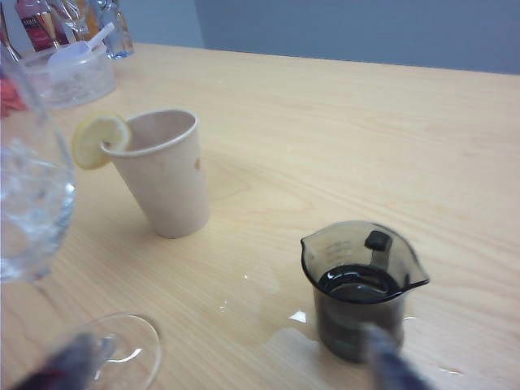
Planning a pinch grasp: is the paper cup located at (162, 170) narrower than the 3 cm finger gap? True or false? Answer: false
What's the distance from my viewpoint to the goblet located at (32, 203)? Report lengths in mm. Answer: 145
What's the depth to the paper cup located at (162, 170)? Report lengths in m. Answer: 0.275
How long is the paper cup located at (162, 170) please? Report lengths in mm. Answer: 108
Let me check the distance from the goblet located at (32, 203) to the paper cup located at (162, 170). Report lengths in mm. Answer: 133
